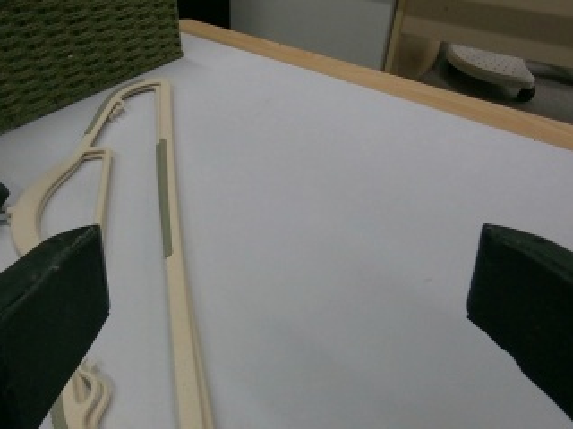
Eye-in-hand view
I'd like to know which is nearer the camera: the spot at (484, 126) or the bench at (373, 206).
the bench at (373, 206)
How far is the spot at (389, 34) from where the picture was taken? Use m. Roughly is fine.
around 1.42 m
How far from the spot at (418, 193) is the spot at (484, 126)? Use m. Roughly is fine.
around 0.14 m
Is the spot at (412, 61) more in the foreground than the spot at (226, 317)? Yes or no?
no
Find the distance between the bench at (373, 206) and the spot at (412, 61). Use m. Roughly is fine.
around 1.54 m
distance camera the spot at (418, 193)
Use m. Roughly is fine.
around 0.32 m
The spot at (52, 152) is how far from the camera? Use m. Roughly is fine.
around 0.35 m
The spot at (52, 152) to the spot at (403, 27), how far? Use m. Roughly is fine.
around 1.37 m
